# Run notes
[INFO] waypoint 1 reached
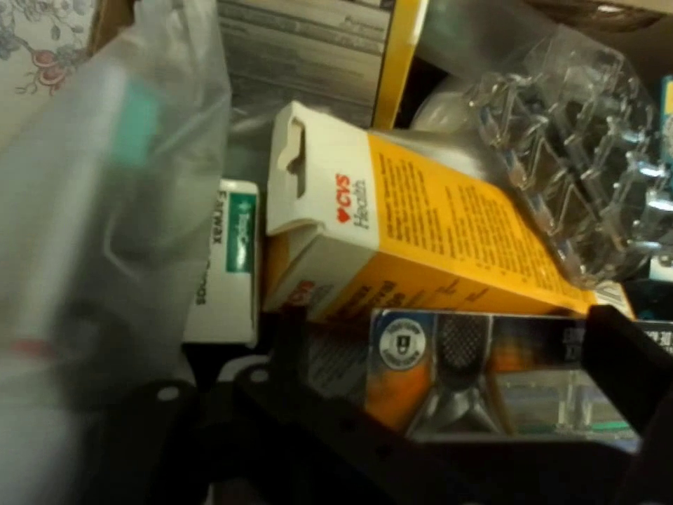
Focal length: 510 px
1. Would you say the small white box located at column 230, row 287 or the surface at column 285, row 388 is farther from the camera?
Looks like the small white box located at column 230, row 287.
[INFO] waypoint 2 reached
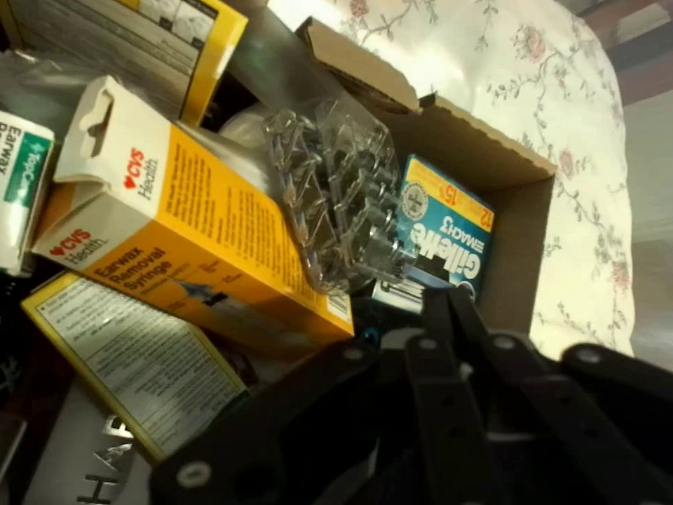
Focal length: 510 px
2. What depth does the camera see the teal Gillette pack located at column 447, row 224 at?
Roughly 29.0 centimetres from the viewpoint.
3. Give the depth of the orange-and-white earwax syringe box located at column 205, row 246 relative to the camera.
The orange-and-white earwax syringe box located at column 205, row 246 sits about 17.3 centimetres away.
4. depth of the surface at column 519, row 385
Maybe 10.3 centimetres.
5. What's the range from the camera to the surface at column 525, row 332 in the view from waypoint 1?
The surface at column 525, row 332 in the view from waypoint 1 sits about 15.7 centimetres away.
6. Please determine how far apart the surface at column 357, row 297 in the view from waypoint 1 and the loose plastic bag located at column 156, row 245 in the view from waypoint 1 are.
About 5.6 centimetres, straight-line.
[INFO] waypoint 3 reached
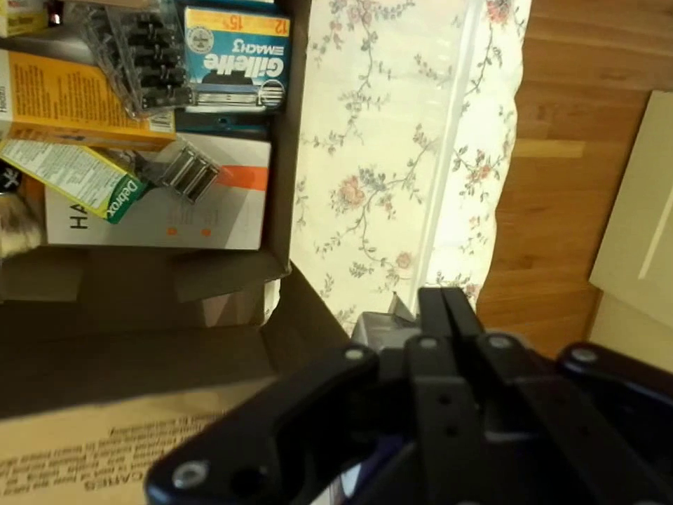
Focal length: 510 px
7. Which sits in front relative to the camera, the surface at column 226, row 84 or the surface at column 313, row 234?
The surface at column 226, row 84, it seems.
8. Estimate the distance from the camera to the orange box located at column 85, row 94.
Maybe 37.8 centimetres.
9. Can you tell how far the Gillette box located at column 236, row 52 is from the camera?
42.2 centimetres or so.
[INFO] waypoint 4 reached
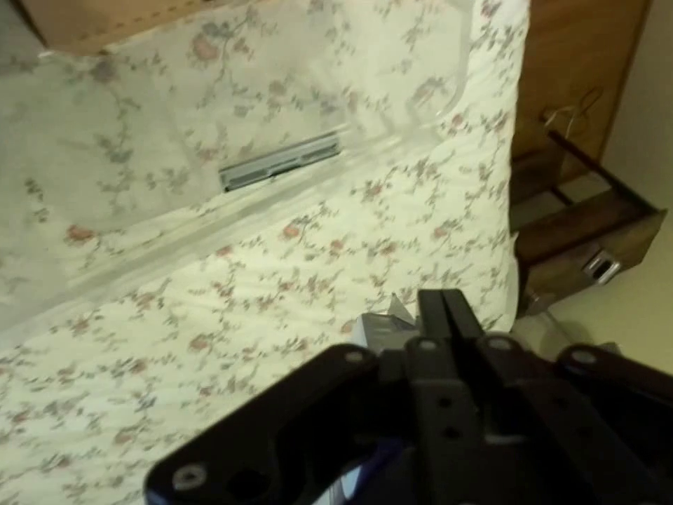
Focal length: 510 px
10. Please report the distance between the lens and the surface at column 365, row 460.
Maybe 12.0 centimetres.
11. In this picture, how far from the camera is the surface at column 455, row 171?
I'd estimate 89.4 centimetres.
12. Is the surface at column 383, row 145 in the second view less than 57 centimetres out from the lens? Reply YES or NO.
YES.
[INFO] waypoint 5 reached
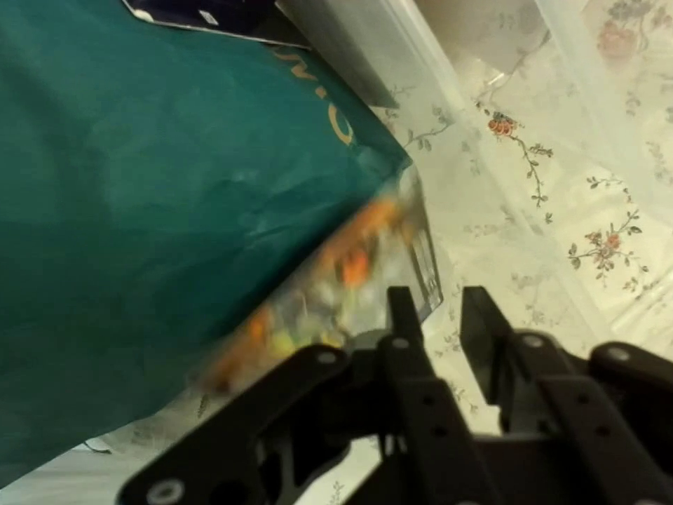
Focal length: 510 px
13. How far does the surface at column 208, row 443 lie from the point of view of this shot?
The surface at column 208, row 443 sits about 9.2 centimetres away.
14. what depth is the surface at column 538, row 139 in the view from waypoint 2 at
Maybe 44.1 centimetres.
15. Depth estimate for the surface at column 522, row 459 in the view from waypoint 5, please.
Somewhere near 9.0 centimetres.
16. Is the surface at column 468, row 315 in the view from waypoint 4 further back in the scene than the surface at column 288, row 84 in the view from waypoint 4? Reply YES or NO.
NO.
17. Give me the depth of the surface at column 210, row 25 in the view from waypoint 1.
About 12.9 centimetres from the camera.
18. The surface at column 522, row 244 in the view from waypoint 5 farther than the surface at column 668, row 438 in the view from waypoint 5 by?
The surface at column 522, row 244 in the view from waypoint 5 sits 38.1 centimetres further back.
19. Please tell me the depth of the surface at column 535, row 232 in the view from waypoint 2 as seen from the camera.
It's about 29.6 centimetres away.
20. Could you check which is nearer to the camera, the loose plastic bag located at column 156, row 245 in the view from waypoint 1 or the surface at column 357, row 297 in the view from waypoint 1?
The closer one is the loose plastic bag located at column 156, row 245 in the view from waypoint 1.
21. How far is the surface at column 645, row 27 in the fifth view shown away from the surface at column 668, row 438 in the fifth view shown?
Around 45.7 centimetres, point to point.
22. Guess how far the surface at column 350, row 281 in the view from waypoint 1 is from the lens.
It's about 13.9 centimetres away.
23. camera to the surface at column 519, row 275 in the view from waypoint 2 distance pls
The camera is 29.6 centimetres from the surface at column 519, row 275 in the view from waypoint 2.
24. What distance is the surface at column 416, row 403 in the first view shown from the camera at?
It's about 14.4 centimetres away.
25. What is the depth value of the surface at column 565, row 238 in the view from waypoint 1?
17.0 centimetres or so.
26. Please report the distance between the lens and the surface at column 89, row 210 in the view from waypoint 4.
Somewhere near 71.6 centimetres.
